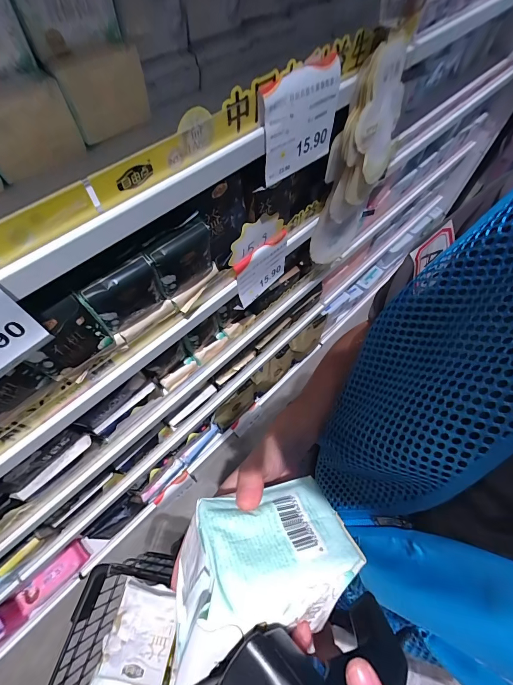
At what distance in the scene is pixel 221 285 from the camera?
1.898ft

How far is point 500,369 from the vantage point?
0.601 ft

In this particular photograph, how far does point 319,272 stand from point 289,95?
57.4 centimetres

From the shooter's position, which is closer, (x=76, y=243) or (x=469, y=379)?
(x=469, y=379)

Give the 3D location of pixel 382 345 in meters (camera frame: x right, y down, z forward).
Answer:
(0.117, 0.003, 0.288)

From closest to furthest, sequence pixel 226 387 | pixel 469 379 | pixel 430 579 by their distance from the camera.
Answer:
pixel 469 379 < pixel 430 579 < pixel 226 387

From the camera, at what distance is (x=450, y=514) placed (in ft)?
0.708

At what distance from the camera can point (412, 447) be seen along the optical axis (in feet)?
0.729

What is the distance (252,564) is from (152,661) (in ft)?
1.518

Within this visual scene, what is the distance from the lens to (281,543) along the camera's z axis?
19.8 cm

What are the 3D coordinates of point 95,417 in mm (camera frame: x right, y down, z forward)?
(-308, 144, 592)

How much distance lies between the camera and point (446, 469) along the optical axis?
0.672ft

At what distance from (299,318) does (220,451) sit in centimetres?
67.8

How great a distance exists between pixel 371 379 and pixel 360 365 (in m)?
0.020

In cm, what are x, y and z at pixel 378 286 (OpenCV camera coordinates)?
(63.8, -29.4, 161.2)

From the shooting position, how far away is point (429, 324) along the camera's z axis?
0.827 ft

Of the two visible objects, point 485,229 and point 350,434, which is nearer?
point 485,229

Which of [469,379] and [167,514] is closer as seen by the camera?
[469,379]

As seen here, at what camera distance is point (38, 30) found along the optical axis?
28.8cm

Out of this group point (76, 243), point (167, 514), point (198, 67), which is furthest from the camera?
point (167, 514)

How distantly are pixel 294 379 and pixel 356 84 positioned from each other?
119.8 centimetres

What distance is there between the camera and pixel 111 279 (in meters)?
0.369

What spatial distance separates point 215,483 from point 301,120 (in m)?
1.291
